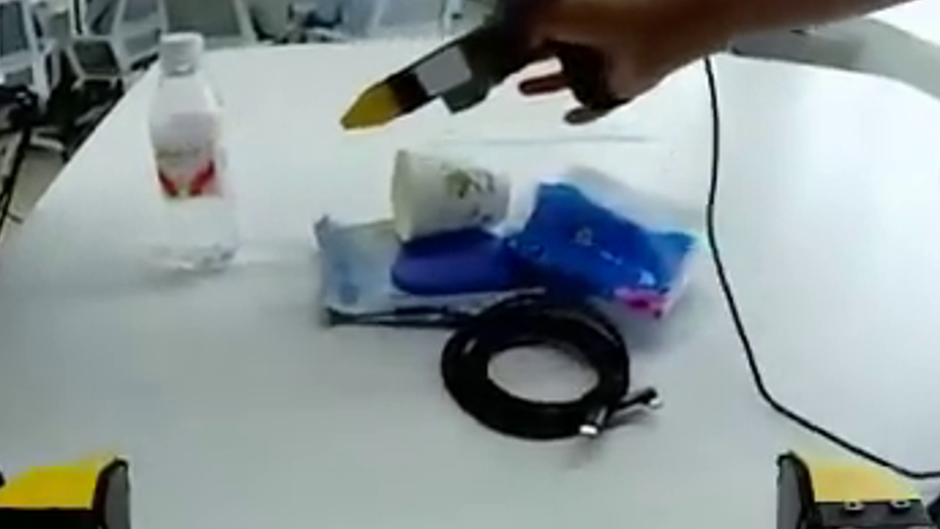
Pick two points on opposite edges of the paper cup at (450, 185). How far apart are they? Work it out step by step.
Physical size ≈ 5.4 cm
Edge pixels: (450, 159), (450, 230)
Size in pixels = 230 - 159 = 71 px
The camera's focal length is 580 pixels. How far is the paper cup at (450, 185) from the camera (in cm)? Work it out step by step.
Depth = focal length · physical size / size in pixels = 580 · 5.4 / 71 = 44.1 cm
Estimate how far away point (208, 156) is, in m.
0.388
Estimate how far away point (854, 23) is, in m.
2.160
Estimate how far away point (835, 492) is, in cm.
7.9
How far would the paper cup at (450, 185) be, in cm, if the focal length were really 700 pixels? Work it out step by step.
Depth = focal length · physical size / size in pixels = 700 · 5.4 / 71 = 53.2 cm
